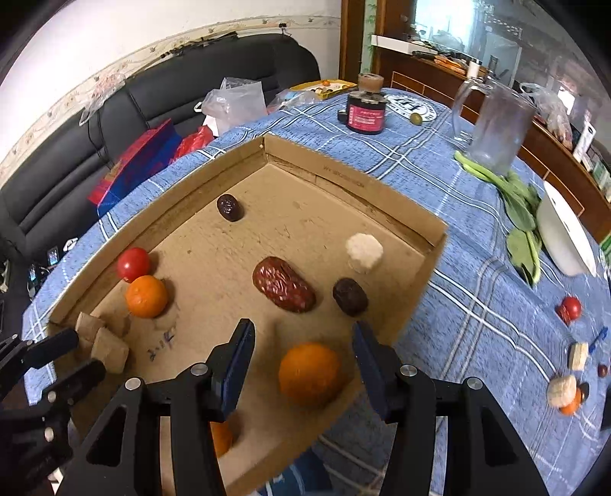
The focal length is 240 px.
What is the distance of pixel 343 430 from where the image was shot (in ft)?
0.387

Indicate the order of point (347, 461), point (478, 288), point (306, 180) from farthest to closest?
1. point (306, 180)
2. point (478, 288)
3. point (347, 461)

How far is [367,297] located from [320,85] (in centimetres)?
118.0

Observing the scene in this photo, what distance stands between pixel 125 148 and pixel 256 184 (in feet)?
2.860

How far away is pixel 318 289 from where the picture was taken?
167mm

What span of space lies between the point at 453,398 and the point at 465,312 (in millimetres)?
126

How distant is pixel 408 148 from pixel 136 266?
343 mm

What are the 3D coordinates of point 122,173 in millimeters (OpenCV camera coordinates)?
(-474, -236, 449)

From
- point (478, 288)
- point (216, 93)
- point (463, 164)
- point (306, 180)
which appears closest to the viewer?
point (478, 288)

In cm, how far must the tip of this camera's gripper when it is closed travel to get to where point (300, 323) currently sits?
2.6

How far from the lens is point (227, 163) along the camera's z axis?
0.692 ft

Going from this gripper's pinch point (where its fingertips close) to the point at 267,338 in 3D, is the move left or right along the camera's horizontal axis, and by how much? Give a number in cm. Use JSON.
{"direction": "left", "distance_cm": 2.4}

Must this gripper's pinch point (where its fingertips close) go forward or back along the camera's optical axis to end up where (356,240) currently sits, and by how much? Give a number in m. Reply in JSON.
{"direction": "forward", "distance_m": 0.039}

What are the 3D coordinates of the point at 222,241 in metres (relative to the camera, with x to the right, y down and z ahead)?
(-0.068, -0.018, 0.191)

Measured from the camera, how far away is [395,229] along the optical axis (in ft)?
0.618

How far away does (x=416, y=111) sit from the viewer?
34.4 centimetres

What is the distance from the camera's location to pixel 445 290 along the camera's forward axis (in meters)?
0.166

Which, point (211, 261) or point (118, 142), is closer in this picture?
point (211, 261)

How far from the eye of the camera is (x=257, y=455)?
10.7cm

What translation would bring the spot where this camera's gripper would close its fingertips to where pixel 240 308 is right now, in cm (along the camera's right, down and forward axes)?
(-4.5, -0.4, 3.0)

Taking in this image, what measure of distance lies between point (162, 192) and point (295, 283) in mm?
197

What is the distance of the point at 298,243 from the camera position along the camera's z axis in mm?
188

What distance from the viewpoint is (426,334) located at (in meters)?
0.149

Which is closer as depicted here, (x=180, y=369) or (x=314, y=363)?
(x=314, y=363)

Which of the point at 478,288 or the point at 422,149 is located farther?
the point at 422,149

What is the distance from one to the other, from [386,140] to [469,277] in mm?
217

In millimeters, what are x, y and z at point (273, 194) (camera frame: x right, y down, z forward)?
(-28, -67, 220)
